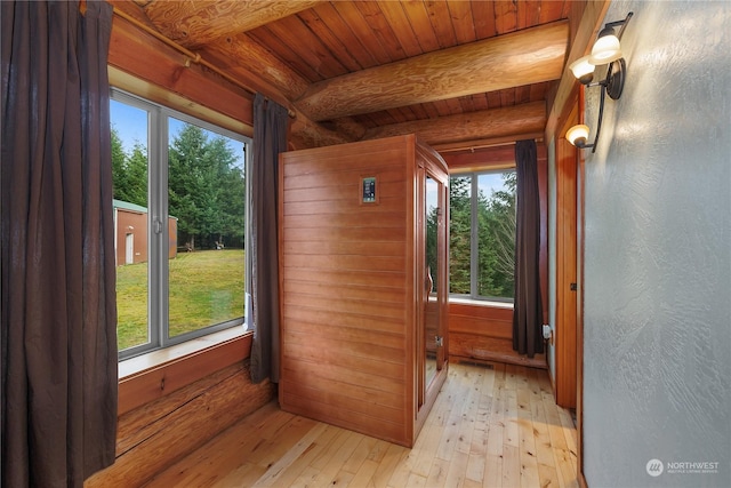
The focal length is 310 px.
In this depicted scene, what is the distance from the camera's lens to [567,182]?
2.34 m

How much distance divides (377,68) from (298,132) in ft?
2.90

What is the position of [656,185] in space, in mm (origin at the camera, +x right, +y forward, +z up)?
(781, 824, 156)

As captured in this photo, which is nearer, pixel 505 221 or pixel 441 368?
pixel 441 368

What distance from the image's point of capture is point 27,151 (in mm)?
1181

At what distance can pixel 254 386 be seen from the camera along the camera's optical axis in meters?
2.38

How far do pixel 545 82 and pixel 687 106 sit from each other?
2.48 metres

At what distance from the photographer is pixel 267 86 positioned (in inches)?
96.3

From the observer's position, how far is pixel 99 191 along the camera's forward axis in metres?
1.39

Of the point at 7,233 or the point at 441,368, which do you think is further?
the point at 441,368

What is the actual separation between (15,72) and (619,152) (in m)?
2.24

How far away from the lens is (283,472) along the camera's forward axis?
5.76 ft

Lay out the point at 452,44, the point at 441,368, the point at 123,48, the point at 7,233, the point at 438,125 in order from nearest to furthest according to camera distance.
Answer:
the point at 7,233 < the point at 123,48 < the point at 452,44 < the point at 441,368 < the point at 438,125

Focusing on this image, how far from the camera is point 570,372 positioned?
7.84ft

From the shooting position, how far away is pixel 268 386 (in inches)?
98.5

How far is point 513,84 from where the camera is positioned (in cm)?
220

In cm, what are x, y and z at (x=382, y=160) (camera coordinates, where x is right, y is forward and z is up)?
(11, 199, 54)

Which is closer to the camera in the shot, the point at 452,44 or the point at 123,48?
the point at 123,48

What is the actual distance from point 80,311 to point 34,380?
0.91 ft

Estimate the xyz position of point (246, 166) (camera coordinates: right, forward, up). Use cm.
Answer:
(-96, 246, 62)

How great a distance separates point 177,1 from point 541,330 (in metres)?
3.77

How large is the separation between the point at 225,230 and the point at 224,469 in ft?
5.01

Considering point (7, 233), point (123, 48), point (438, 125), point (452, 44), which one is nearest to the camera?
point (7, 233)
